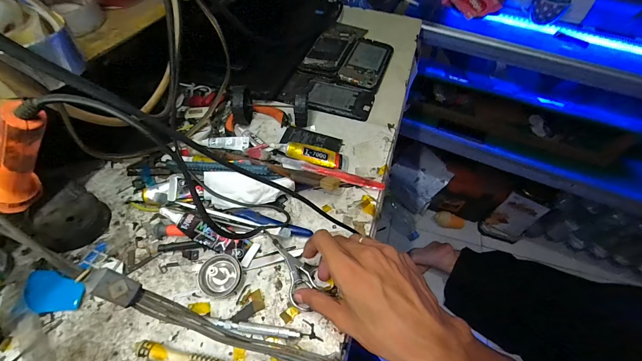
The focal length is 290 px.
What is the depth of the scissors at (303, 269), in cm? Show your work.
Edges: (264, 233), (337, 295)
True size across the line of sight: about 9.9 cm
Size in the image = sqrt((337 - 264)^2 + (295 - 233)^2) = 96 px
Distance = focal length * true size / size in the image = 290 * 9.9 / 96 = 29.9 cm
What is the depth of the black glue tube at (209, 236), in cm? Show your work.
Edges: (159, 211), (254, 256)
True size across the line of sight: about 11.4 cm
Size in the image = sqrt((254 - 159)^2 + (256 - 211)^2) = 105 px
Distance = focal length * true size / size in the image = 290 * 11.4 / 105 = 31.5 cm
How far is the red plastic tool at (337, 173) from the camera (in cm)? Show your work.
Edges: (276, 159), (385, 187)
True size across the line of sight: about 14.8 cm
Size in the image = sqrt((385 - 276)^2 + (187 - 159)^2) = 113 px
Distance = focal length * true size / size in the image = 290 * 14.8 / 113 = 38.0 cm
